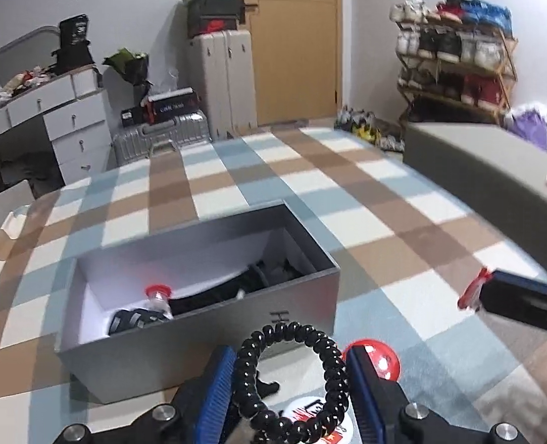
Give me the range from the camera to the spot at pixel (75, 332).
Roughly 16.9 cm.
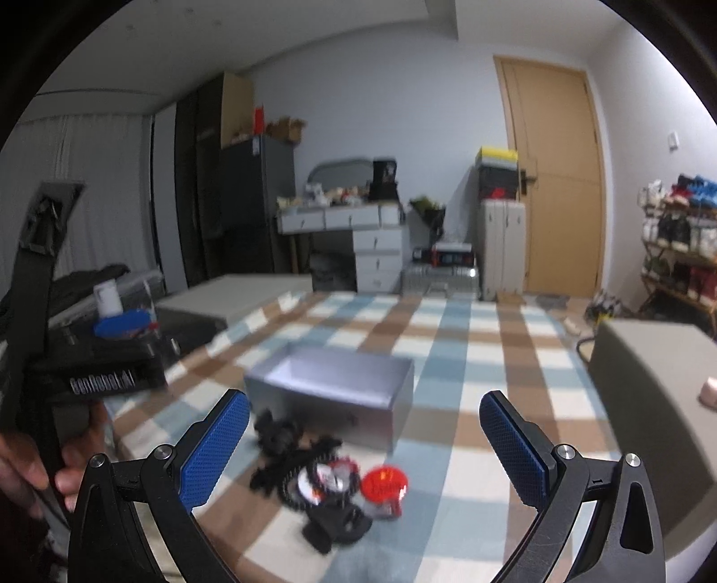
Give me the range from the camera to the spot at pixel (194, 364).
Roughly 43.7 cm.
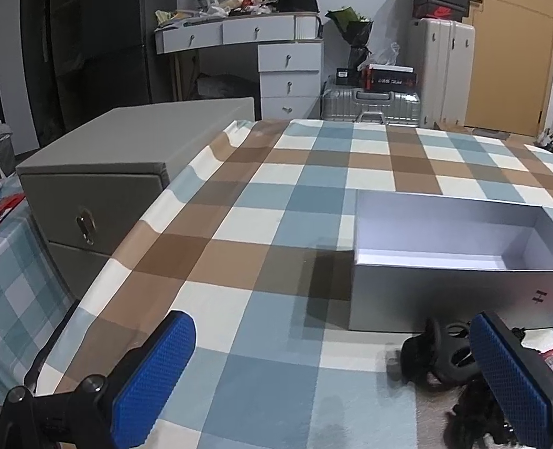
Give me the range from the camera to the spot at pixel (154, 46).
Roughly 165.3 cm.
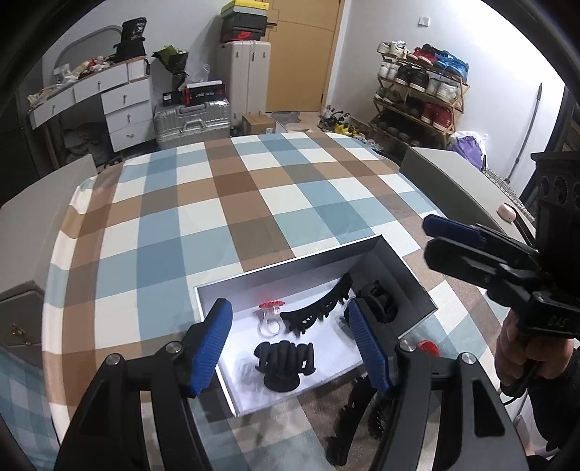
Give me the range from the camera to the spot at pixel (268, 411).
Roughly 15.0 cm.
